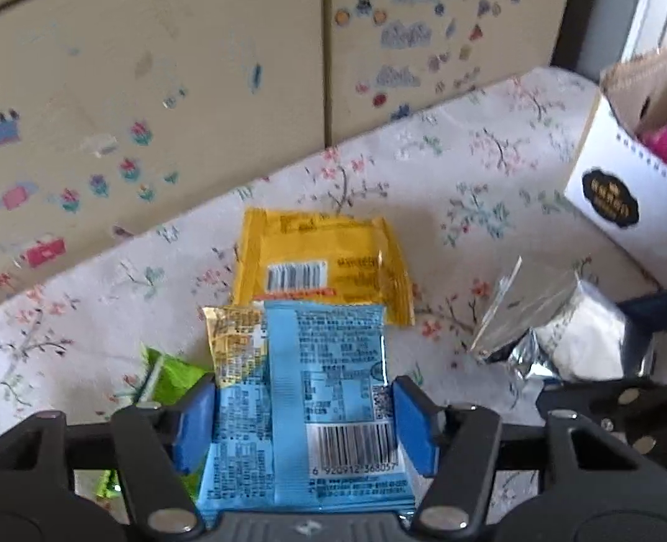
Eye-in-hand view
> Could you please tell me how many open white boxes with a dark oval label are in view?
There is one open white box with a dark oval label.
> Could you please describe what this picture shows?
A black gripper with blue pads is at a packet, with other small packets and an open white box nearby on a floral-patterned cloth.
> For this image, determine the depth of the green wrapper at 171,376. [inches] Reply in plain English.
It's 6.9 inches away.
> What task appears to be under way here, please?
The gripper seems to be picking up or moving a blue packet from among several packets.
